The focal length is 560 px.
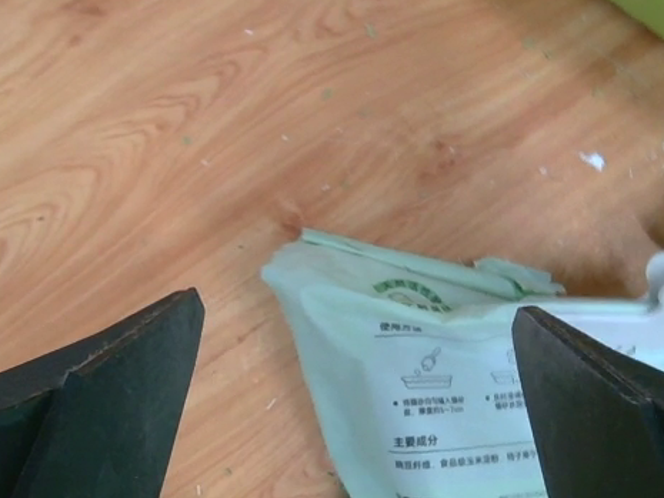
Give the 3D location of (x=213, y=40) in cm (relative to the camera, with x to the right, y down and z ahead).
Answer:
(-6.8, -12.0, 32.2)

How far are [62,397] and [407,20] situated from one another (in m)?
0.286

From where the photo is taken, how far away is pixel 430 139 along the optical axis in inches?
12.11

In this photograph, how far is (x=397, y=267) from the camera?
28.2 cm

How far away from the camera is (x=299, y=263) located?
0.254 metres

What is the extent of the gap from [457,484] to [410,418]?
0.106 feet

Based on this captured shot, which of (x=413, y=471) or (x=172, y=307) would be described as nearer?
(x=172, y=307)

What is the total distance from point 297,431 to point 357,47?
0.711 feet

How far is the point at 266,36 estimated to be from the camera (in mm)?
319

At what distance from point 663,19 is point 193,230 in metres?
0.270

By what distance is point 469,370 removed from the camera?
0.757 feet

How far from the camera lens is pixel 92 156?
1.069 feet

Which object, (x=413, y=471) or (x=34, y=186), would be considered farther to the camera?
(x=34, y=186)

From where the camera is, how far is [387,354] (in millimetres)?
240

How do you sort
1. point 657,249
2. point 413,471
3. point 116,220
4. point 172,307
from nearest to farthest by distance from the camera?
point 172,307 < point 413,471 < point 657,249 < point 116,220

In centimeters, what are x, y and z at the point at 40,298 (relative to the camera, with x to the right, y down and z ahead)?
(-16.6, 2.8, 32.5)

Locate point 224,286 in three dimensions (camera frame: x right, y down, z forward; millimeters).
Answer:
(-59, 21, 315)

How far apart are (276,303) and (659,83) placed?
24.5 cm

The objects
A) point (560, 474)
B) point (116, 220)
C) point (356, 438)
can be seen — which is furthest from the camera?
point (116, 220)

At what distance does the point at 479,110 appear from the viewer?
1.003 feet

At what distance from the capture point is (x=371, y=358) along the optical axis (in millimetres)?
237

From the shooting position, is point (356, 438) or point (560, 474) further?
point (356, 438)

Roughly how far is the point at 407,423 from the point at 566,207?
15.1cm
